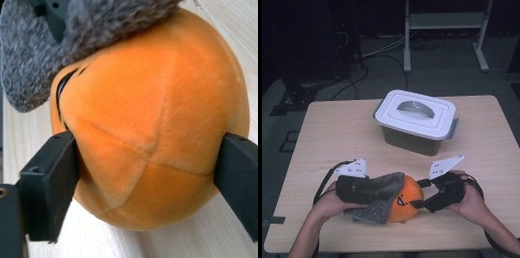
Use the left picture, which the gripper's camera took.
Ignore everything else; how wide is the ball at (154, 124)?
[A] 3.8 cm
[B] 7.1 cm
Answer:
B
please estimate depth for the ball at (154, 124)
[A] 14.2 cm
[B] 9.4 cm
Answer:
B
